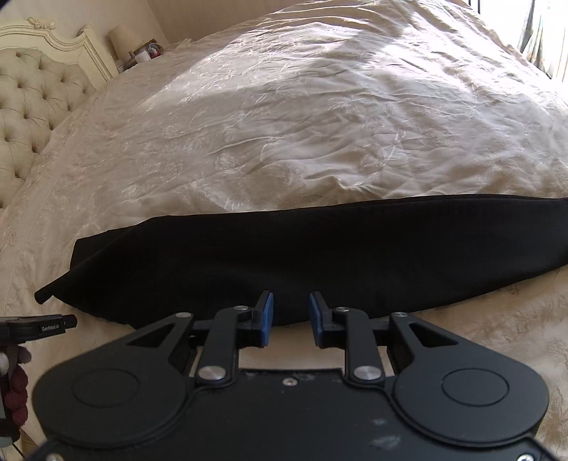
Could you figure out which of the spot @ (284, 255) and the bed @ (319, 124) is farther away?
The bed

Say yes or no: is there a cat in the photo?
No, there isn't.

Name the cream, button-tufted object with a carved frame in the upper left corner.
It is the headboard of a bed.

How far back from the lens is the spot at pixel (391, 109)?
0.390 metres

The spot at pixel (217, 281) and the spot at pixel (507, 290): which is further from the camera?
The spot at pixel (217, 281)

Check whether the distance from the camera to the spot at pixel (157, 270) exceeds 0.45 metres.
No

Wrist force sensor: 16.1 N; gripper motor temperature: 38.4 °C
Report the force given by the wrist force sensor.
The wrist force sensor reads 16.1 N.

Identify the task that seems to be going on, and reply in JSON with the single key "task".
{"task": "handling or folding a piece of black cloth laid out on a bed"}

